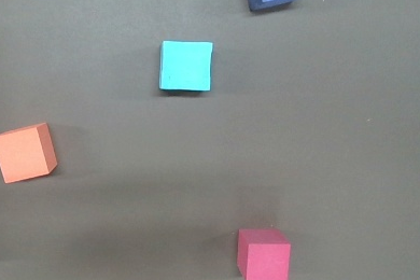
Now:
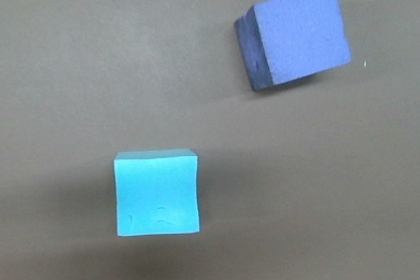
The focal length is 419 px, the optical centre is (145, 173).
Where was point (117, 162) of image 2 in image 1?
[165, 44]
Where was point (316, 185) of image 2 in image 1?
[284, 77]
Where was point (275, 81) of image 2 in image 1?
[263, 0]
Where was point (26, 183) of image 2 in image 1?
[100, 60]
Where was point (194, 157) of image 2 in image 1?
[211, 44]
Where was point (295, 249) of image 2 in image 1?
[267, 118]
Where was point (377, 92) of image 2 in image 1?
[329, 18]
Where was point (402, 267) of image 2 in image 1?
[334, 137]
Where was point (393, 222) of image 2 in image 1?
[332, 106]
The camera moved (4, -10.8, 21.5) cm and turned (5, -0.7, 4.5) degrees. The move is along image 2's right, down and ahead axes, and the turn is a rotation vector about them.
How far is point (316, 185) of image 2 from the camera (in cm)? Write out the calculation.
Match in image 1: (284, 77)
Lens distortion: small
Without the rotation = (284, 77) rotated by (-5, 0.7, -4.5) degrees = (281, 104)
Shift in y = 104 - 185 = -81 px
Pixels from centre = 104 - 173 = -69 px
Depth = (focal length · move down - pixels from centre · move ahead) / shift = (419 · (-10.8) - (-69) · 21.5) / (-81) = (-4525.2 - (-1483.5)) / (-81) = -3041.7 / (-81) = 37.6 cm
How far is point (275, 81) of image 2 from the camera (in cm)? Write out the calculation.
Match in image 1: (263, 0)
Lens distortion: small
Without the rotation = (263, 0) rotated by (-5, 0.7, -4.5) degrees = (253, 32)
Shift in y = 32 - 81 = -49 px
Pixels from centre = 32 - 173 = -141 px
Depth = (focal length · move down - pixels from centre · move ahead) / shift = (419 · (-10.8) - (-141) · 21.5) / (-49) = (-4525.2 - (-3031.5)) / (-49) = -1493.7 / (-49) = 30.5 cm
